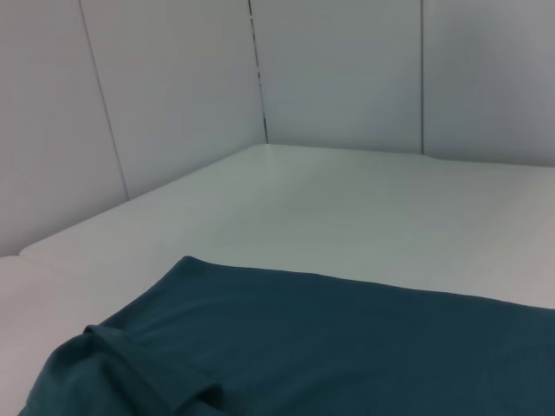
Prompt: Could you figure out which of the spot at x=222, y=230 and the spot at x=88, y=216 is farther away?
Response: The spot at x=88, y=216

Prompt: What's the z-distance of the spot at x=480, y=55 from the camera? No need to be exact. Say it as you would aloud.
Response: Eighty-six centimetres

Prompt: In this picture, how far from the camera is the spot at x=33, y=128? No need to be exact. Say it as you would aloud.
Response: Eighty-one centimetres

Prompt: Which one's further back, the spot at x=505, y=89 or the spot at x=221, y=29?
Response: The spot at x=221, y=29

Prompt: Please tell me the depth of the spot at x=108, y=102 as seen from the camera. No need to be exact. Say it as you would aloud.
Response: Ninety centimetres

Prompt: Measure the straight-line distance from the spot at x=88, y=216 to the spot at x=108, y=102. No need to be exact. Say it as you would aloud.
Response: Twenty centimetres

